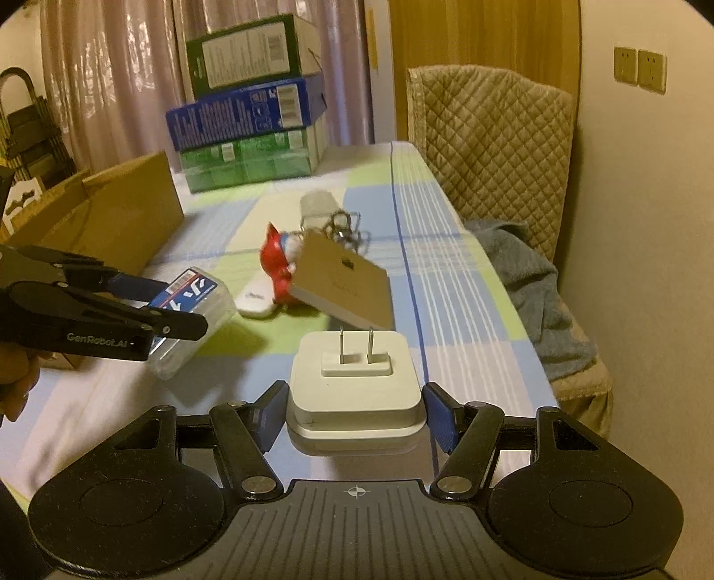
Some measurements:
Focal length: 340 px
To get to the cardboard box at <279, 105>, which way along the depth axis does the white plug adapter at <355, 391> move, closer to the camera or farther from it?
Farther
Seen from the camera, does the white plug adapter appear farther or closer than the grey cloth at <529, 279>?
Closer
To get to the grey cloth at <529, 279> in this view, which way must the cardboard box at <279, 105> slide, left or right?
Right
